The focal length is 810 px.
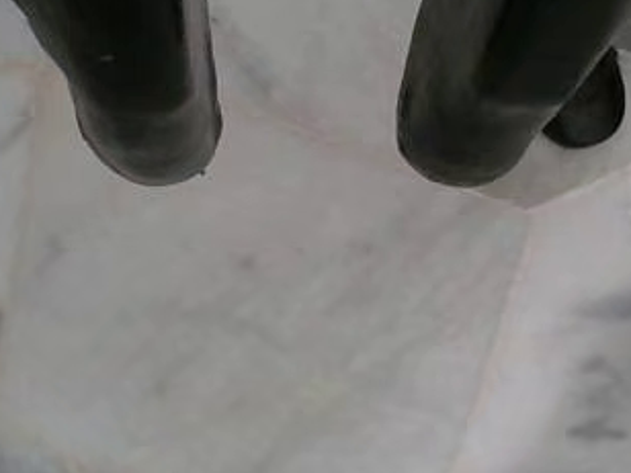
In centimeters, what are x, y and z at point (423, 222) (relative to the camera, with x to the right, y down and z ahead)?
(8.1, -1.1, 62.1)

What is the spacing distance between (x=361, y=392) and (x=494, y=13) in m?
0.59

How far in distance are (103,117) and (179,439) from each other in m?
0.61

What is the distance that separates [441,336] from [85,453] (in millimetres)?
306

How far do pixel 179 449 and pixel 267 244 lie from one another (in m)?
0.18

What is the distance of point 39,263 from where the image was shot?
659 millimetres

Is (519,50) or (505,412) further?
(505,412)

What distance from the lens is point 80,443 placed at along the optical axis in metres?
0.67

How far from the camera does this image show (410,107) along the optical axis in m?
0.10

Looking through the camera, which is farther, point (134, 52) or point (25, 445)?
point (25, 445)

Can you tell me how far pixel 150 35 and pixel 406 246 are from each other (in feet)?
1.85

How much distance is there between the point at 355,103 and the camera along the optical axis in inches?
24.33

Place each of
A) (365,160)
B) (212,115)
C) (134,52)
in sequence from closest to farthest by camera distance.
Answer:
(134,52), (212,115), (365,160)

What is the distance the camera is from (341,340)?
0.64 m

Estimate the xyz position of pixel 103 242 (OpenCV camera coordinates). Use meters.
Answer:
(-0.172, 0.005, 0.652)

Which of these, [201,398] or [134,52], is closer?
[134,52]

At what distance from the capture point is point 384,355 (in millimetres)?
632

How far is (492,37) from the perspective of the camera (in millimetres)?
68

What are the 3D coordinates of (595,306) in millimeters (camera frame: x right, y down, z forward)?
(209, 52, 611)

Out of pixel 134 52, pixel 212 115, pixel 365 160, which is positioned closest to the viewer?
pixel 134 52

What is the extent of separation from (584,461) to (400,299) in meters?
0.18

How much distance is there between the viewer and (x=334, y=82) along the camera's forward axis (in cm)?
61.8

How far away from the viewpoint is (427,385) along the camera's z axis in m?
0.63
